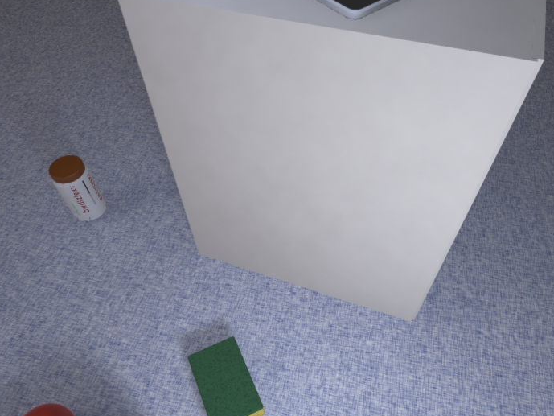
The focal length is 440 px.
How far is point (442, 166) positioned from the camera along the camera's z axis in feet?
1.419

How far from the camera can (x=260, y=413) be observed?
58.3 centimetres

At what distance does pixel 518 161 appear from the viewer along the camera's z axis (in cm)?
88.2

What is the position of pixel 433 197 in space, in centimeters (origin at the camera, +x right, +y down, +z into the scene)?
(16.5, -1.1, 46.7)

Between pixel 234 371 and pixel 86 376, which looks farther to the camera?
pixel 86 376

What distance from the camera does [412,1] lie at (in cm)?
39.0

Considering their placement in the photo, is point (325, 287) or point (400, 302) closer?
point (400, 302)

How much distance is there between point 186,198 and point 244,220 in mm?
93

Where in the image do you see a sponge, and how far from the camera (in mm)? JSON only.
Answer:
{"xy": [226, 387], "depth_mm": 586}

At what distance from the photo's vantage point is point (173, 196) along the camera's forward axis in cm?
85.4

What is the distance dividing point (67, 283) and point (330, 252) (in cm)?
44.9

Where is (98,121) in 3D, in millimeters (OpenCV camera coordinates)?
(-402, -193, 1001)

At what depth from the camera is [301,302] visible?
27.73 inches

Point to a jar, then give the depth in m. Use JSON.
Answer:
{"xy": [77, 187], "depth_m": 0.751}

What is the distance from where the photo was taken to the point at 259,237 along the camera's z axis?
0.655m

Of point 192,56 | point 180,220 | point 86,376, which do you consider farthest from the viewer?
point 180,220

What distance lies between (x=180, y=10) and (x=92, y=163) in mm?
596

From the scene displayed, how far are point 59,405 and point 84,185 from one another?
1.162 ft

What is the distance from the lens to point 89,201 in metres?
0.785
